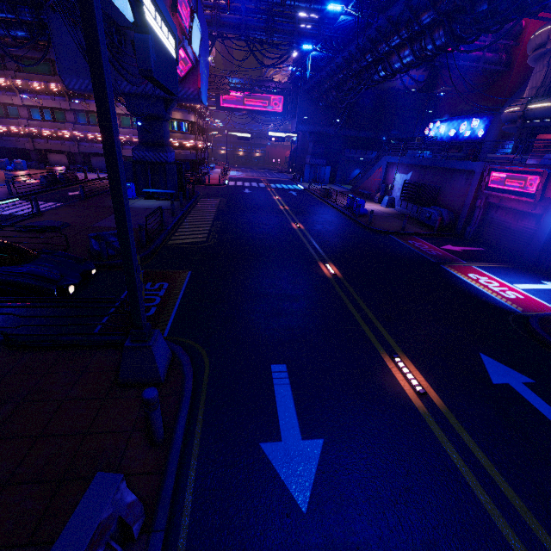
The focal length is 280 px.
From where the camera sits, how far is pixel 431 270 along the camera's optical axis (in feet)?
42.4

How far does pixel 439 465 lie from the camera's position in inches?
183

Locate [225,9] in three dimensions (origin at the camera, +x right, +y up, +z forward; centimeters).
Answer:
(-470, 2478, 2570)

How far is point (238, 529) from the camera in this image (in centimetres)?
367

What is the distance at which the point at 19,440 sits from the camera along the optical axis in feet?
14.2

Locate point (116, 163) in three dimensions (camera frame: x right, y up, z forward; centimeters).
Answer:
(-237, 168, 411)

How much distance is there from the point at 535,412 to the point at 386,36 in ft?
75.3

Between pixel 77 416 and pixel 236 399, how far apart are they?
9.05ft

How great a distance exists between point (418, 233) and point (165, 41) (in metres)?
17.6

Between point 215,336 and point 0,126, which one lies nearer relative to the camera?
point 215,336

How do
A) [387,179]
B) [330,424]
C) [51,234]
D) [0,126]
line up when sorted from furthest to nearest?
1. [0,126]
2. [387,179]
3. [51,234]
4. [330,424]

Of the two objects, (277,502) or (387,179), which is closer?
(277,502)

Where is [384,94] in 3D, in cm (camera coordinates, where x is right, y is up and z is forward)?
(1605, 2670, 4059)

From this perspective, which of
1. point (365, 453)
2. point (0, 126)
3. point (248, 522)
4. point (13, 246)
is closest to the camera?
point (248, 522)

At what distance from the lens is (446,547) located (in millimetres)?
3662

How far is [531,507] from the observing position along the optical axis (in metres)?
4.16

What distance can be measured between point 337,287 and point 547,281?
10.5 m

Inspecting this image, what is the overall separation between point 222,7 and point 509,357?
113 feet

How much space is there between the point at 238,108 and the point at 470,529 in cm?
6438

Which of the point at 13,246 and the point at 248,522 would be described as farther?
the point at 13,246

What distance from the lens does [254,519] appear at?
3.78 meters

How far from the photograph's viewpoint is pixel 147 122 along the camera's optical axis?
21.7 meters

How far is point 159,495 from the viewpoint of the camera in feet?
12.4
